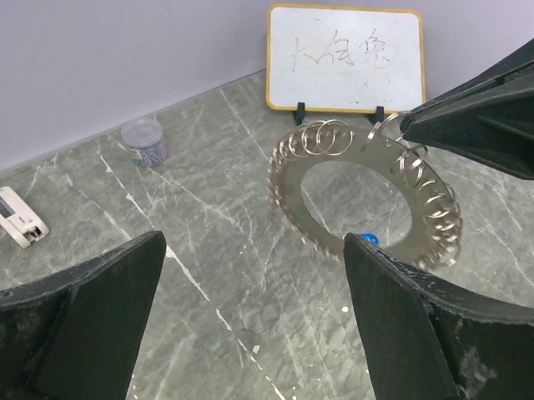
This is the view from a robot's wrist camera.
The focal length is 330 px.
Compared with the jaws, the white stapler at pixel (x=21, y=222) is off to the left.
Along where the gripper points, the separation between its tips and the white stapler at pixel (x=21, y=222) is 15.9 cm.
